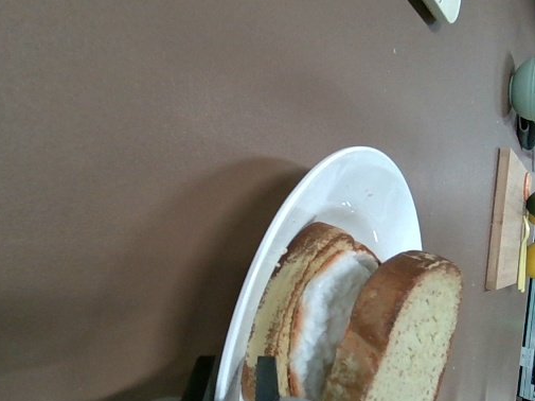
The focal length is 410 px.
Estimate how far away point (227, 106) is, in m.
0.17
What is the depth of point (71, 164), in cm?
12.5
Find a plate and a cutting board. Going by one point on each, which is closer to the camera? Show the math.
Plate: pixel (355, 191), depth: about 22.3 cm
Cutting board: pixel (510, 202), depth: about 72.3 cm
Depths: 22.3 < 72.3
Closer to the camera: plate
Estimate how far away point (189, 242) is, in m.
0.17
